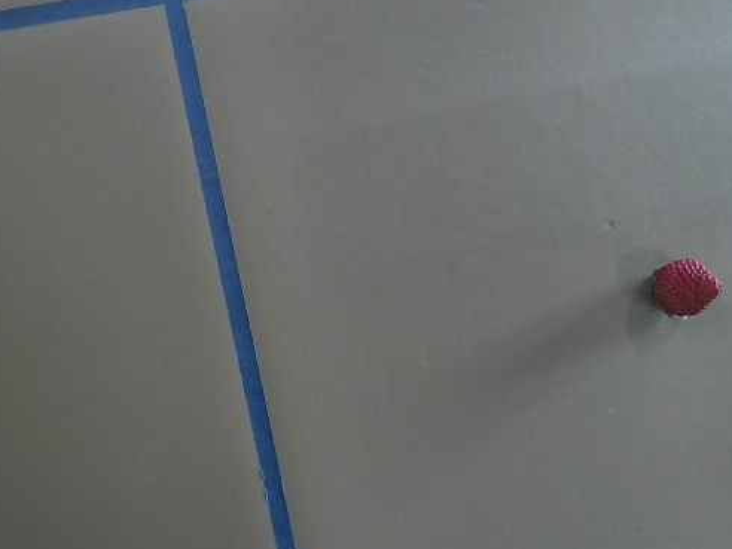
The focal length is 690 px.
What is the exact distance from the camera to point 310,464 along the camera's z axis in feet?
1.190

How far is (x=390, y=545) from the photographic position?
37.0 cm

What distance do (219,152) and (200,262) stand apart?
5.7 cm

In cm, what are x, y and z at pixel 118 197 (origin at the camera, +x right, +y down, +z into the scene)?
(-12.4, -3.9, 34.3)

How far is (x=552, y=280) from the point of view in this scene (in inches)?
14.68

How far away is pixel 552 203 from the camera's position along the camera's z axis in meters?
0.370

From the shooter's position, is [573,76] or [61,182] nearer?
[61,182]

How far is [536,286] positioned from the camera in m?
0.372

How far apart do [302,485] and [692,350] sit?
22.4cm

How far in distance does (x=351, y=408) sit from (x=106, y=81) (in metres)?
0.207

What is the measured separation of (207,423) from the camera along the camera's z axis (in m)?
0.355

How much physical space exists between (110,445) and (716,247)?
338 millimetres

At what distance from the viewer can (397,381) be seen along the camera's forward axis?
1.200 ft

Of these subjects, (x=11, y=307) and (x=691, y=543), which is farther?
(x=691, y=543)

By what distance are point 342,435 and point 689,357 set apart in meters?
0.194

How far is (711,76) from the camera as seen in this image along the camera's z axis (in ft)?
1.235

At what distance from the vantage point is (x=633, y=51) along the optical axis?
371 mm

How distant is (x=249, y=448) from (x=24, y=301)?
135mm

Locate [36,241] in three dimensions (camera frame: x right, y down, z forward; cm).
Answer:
(-16.4, -1.6, 33.9)

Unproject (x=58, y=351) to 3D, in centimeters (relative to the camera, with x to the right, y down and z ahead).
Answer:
(-15.4, 3.9, 34.4)
